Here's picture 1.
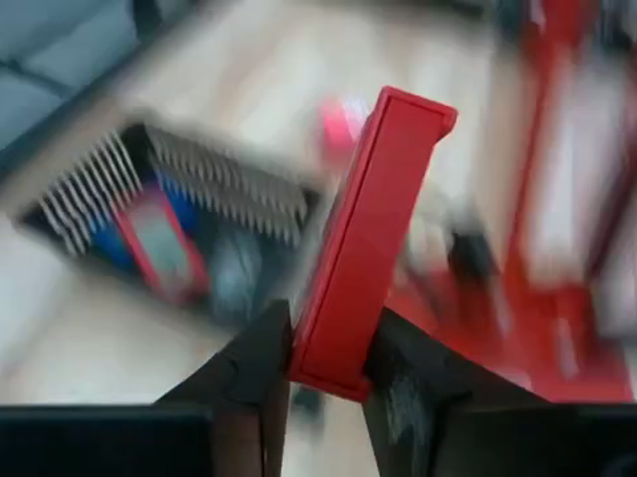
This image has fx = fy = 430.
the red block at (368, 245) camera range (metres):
0.085
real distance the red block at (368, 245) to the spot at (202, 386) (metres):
0.040
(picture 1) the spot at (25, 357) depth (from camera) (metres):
0.232
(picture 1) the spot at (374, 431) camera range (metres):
0.084
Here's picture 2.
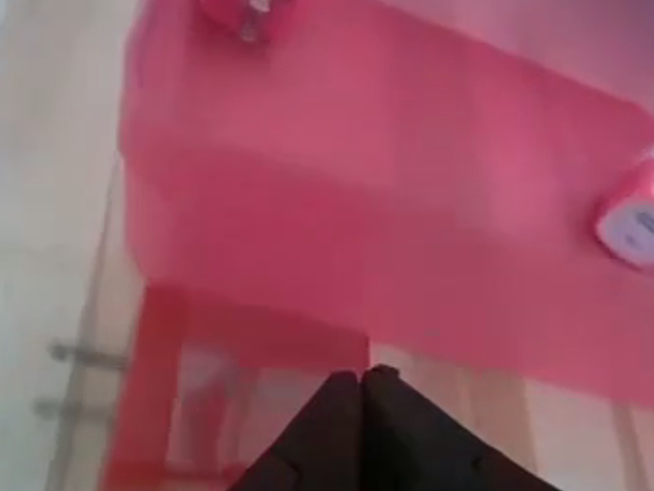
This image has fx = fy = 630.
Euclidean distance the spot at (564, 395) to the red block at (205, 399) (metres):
0.122
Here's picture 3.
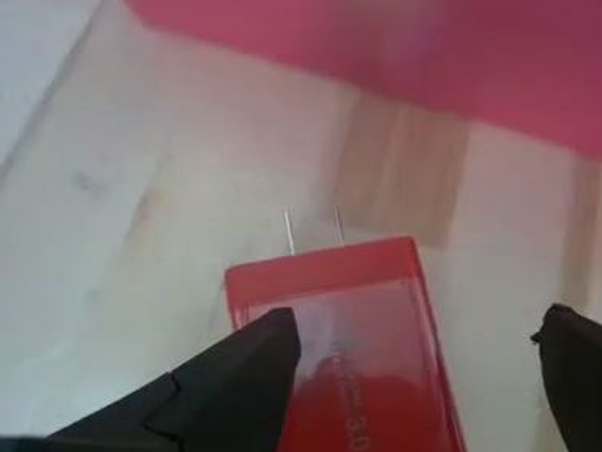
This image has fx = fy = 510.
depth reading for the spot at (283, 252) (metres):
0.135
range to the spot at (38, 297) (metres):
0.136
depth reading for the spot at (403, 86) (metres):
0.142
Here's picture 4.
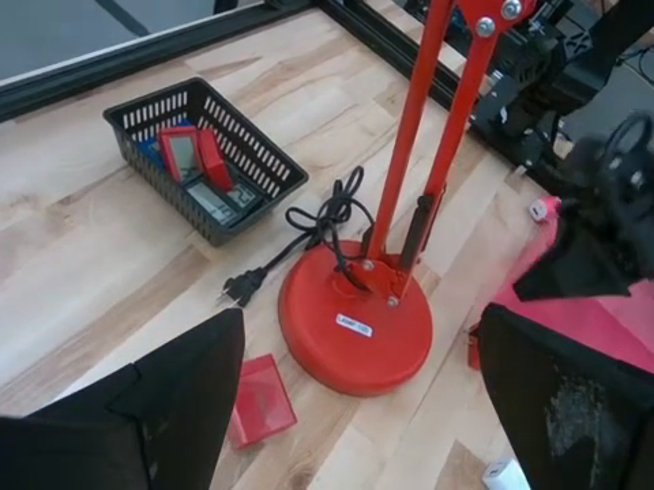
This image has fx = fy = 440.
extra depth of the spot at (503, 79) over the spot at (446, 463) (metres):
0.400
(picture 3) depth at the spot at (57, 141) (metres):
0.151
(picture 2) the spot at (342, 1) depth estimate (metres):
0.274
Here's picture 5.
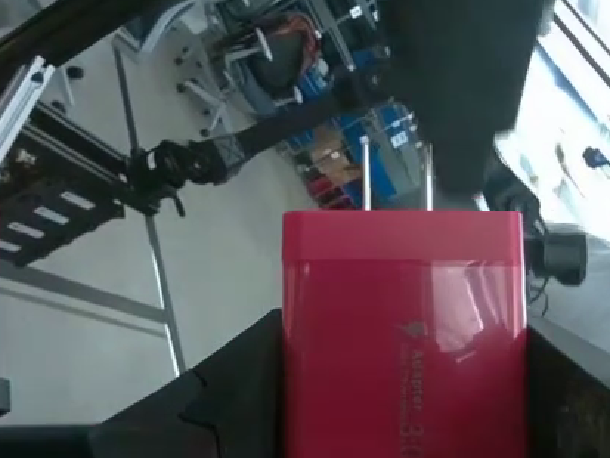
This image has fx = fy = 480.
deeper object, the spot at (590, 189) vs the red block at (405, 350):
spot at (590, 189)
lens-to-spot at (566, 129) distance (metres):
3.447
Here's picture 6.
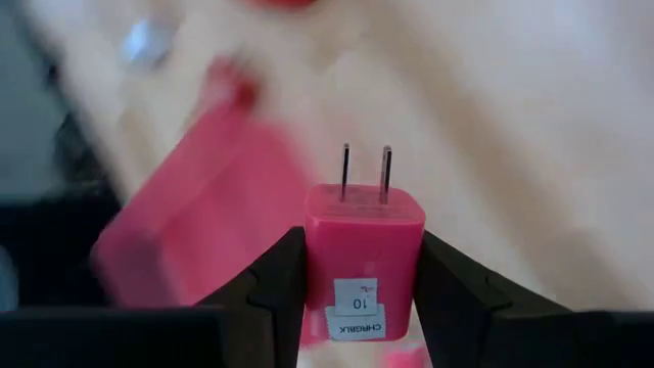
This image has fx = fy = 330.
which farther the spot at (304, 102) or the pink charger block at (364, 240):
spot at (304, 102)
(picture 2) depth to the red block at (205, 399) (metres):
0.156
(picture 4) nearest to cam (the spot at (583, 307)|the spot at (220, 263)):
spot at (220, 263)
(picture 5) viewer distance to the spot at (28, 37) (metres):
0.468
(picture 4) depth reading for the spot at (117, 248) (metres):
0.371
